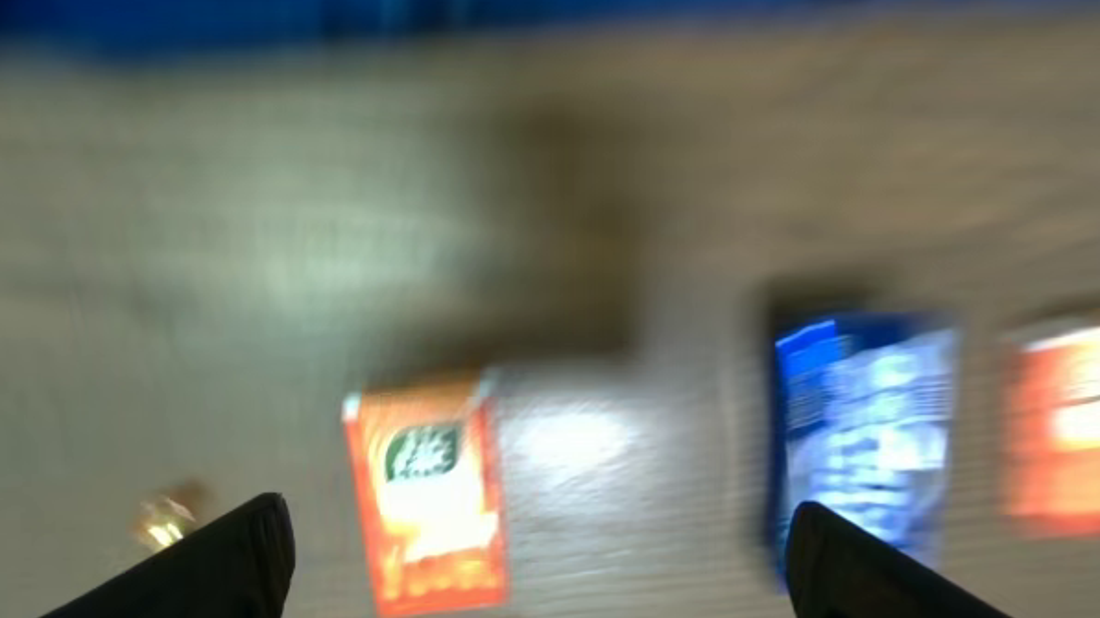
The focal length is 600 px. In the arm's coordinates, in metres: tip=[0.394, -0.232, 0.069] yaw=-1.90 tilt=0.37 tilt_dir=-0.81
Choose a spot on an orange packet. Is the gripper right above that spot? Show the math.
Orange packet: at (427, 491)
Where the gripper would land: (498, 404)
Error right in the image ~ -0.020 m
Error up in the image ~ -0.025 m
Image right, in the arm's axes = (cos(yaw), sin(yaw)) = (cos(-1.90), sin(-1.90)) = (-0.323, -0.946)
Image up, in the arm's axes = (-sin(yaw), cos(yaw)) = (0.946, -0.323)
Move = error right * image right + error up * image up = -0.020 * (-0.323, -0.946) + (-0.025) * (0.946, -0.323) = (-0.017, 0.027) m
Goal = tip + move = (0.394, -0.232) + (-0.017, 0.027) = (0.377, -0.205) m
Length of the move = sqrt((-0.017)**2 + 0.027**2) = 0.032 m
Lined up (within 0.02 m)? 0.032 >= 0.02, so no
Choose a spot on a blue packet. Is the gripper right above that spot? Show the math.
Blue packet: at (864, 443)
Where the gripper would land: (498, 404)
Error right in the image ~ 0.094 m
Error up in the image ~ -0.006 m
Image right, in the arm's axes = (cos(yaw), sin(yaw)) = (cos(-1.90), sin(-1.90)) = (-0.323, -0.946)
Image up, in the arm's axes = (-sin(yaw), cos(yaw)) = (0.946, -0.323)
Move = error right * image right + error up * image up = 0.094 * (-0.323, -0.946) + (-0.006) * (0.946, -0.323) = (-0.036, -0.087) m
Goal = tip + move = (0.394, -0.232) + (-0.036, -0.087) = (0.358, -0.319) m
Length of the move = sqrt((-0.036)**2 + (-0.087)**2) = 0.094 m
Lined up (within 0.02 m)? 0.094 >= 0.02, so no
